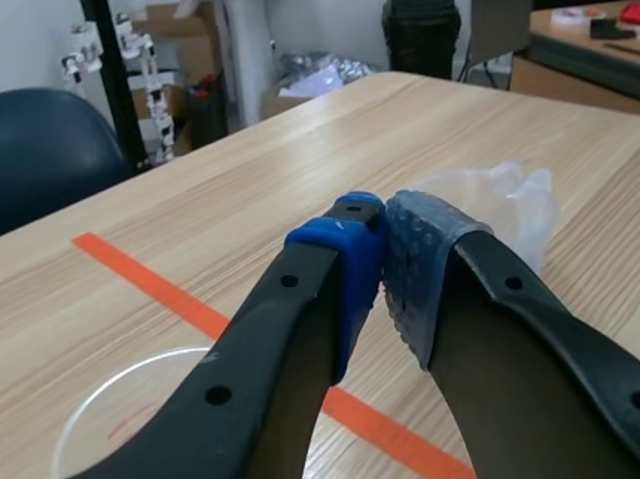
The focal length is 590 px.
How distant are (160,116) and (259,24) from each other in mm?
698

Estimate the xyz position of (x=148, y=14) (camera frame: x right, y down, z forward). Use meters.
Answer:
(-0.756, -0.994, 2.552)

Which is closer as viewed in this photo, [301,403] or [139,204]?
[301,403]

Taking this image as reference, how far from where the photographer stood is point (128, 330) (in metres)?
0.413

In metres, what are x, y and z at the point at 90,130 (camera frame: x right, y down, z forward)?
(-0.281, -0.134, 0.714)

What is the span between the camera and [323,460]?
1.020 feet

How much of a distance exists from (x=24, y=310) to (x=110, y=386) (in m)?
0.127

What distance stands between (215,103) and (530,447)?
2555mm

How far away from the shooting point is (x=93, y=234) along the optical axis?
1.745 feet

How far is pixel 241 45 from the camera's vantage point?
2.535m

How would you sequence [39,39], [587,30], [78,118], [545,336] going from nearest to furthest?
[545,336] → [78,118] → [587,30] → [39,39]

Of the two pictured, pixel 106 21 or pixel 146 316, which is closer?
pixel 146 316

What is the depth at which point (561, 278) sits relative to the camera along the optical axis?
426mm

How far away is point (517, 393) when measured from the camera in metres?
0.070

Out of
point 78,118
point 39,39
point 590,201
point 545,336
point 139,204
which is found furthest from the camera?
point 39,39

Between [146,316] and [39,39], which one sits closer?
[146,316]

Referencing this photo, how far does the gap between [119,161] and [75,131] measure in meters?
0.062

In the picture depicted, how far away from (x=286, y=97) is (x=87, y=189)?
1.804 m

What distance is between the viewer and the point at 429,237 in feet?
0.298

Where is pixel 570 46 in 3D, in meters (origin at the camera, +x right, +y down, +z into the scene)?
(0.398, -0.306, 0.911)

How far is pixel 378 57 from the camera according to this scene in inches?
107.58

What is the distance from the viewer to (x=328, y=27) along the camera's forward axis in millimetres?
2674

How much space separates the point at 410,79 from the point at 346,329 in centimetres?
79.9
